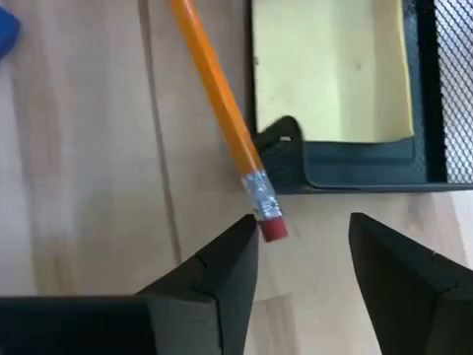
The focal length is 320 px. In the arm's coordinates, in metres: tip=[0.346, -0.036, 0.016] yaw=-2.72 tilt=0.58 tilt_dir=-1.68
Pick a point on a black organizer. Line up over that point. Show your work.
Black organizer: at (471, 151)
Spot straight below the gripper: (284, 229)
Gap right in the picture ≈ 0.083 m
Gap up in the picture ≈ 0.036 m
Picture right, in the arm's axes = (cos(yaw), sin(yaw)) = (cos(-2.72), sin(-2.72)) = (-0.912, -0.409)
Picture up, in the arm's axes = (-sin(yaw), cos(yaw)) = (0.409, -0.912)
Move = gap right * picture right + gap up * picture up = 0.083 * (-0.912, -0.409) + 0.036 * (0.409, -0.912) = (-0.061, -0.067) m
Goal = tip + move = (0.346, -0.036) + (-0.061, -0.067) = (0.285, -0.103) m
Length of the move = sqrt((-0.061)^2 + (-0.067)^2) = 0.091 m
Lined up to begin with (within 0.02 m)? 0.091 >= 0.02, so no
